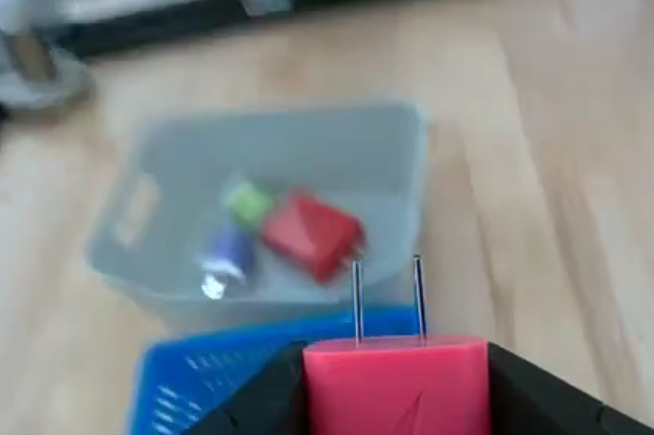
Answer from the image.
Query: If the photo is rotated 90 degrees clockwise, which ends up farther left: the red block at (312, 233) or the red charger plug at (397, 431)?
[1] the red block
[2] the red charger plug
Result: 2
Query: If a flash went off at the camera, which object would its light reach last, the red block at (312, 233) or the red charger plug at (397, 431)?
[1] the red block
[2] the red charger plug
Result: 1
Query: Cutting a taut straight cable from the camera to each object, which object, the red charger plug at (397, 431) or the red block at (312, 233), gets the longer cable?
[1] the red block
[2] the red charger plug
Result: 1
